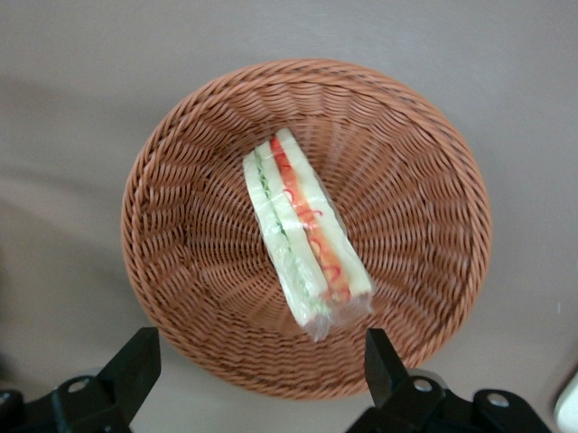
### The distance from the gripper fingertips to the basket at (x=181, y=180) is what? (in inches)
Around 6.9 in, I'd say.

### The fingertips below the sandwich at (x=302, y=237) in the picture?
Yes.

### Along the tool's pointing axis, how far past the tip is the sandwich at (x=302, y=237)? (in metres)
0.069 m ahead.

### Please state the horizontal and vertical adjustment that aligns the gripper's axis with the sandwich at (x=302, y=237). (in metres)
The gripper should go 0.019 m to the right and 0.031 m up.

